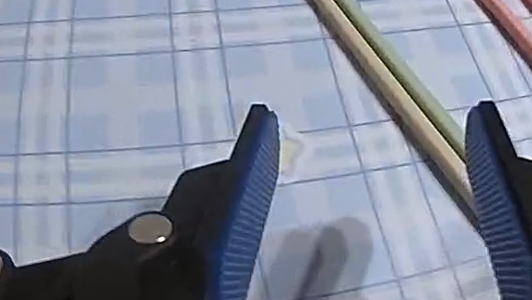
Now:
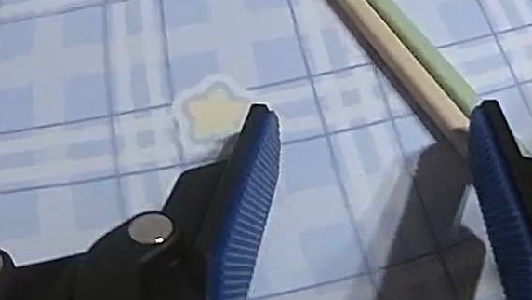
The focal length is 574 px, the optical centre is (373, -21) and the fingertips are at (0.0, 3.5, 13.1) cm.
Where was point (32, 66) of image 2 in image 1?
[105, 98]
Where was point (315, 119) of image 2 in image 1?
[353, 160]
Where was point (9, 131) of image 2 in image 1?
[85, 151]
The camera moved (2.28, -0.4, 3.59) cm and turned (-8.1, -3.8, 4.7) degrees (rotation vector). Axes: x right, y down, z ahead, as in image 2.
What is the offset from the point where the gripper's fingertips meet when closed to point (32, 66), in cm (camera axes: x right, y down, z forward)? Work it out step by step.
Match in image 1: (105, 98)
Lens distortion: too large to triangulate
Depth ≈ 13.3 cm
Right of the camera ≈ -9.2 cm
Down from the camera ≈ 2.3 cm
Offset = (right, down, depth) - fingertips = (-9.2, 2.3, 13.3) - (0.0, 3.5, 13.1) = (-9.2, -1.2, 0.2) cm
Between the fingers? no
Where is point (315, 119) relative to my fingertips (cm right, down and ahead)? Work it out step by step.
Match in image 1: (353, 160)
Lens distortion: small
Without the rotation = (353, 160) rotated by (8.1, 3.8, -4.7) degrees = (402, 74)
Shift in x = 402 - 315 = 87 px
Pixels from centre = 402 - 373 = 29 px
Depth = (focal length * move right - pixels from centre * move ahead) / shift = (574 * 2.28 - 29 * 3.59) / 87 = (1308.72 - 104.11) / 87 = 1204.61 / 87 = 13.8 cm
Right of the camera = (x - centre x) * depth / focal length = (315 - 373) * 13.8 / 574 = -1.4 cm
Down from the camera = (y - centre y) * depth / focal length = (119 - (-21)) * 13.8 / 574 = 3.4 cm
Offset = (right, down, depth) - fingertips = (-1.4, 3.4, 13.8) - (0.0, 3.5, 13.1) = (-1.4, -0.1, 0.7) cm
Between the fingers? maybe
